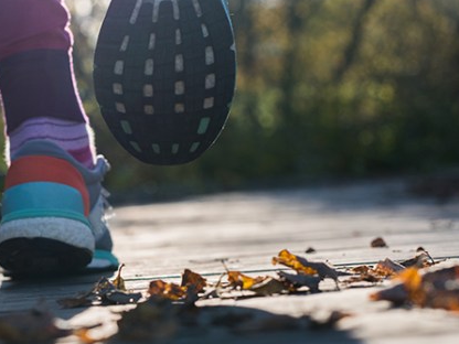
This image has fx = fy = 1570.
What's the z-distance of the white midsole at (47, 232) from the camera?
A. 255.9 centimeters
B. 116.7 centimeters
B
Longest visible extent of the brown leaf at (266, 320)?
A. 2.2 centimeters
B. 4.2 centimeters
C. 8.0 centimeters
C
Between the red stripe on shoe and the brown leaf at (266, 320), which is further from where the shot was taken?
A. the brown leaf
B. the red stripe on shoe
B
